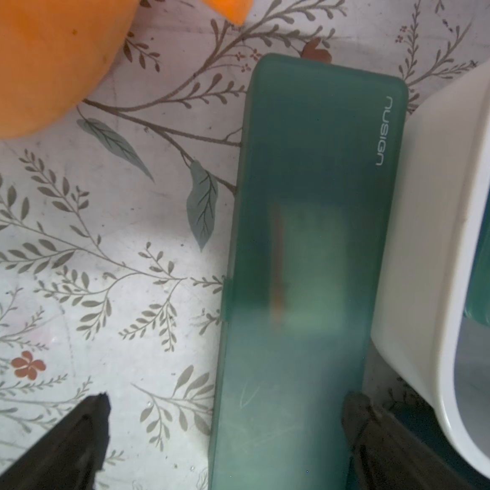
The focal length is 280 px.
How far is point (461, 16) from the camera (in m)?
0.141
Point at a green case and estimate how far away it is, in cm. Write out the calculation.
Position in the image: (325, 114)
Opposite edges: (227, 277), (374, 300)
Size in the image = sqrt((374 - 227)^2 + (300 - 277)^2) = 149 px
True size: about 7.0 cm
Distance = focal length * true size / size in the image = 280 * 7.0 / 149 = 13.2 cm
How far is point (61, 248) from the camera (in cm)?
13.6
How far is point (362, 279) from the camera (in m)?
0.131
